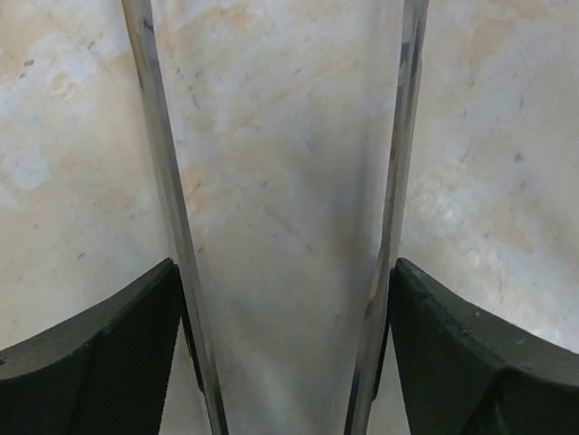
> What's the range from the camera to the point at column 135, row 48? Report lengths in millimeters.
approximately 165 mm
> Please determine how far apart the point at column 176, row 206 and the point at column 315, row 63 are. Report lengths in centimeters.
approximately 6.6 cm
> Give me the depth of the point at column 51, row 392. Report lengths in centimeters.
approximately 6.5 cm
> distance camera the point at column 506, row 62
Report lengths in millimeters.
approximately 161 mm
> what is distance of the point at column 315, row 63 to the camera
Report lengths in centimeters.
approximately 16.2 cm
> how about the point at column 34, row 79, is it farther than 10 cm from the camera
yes
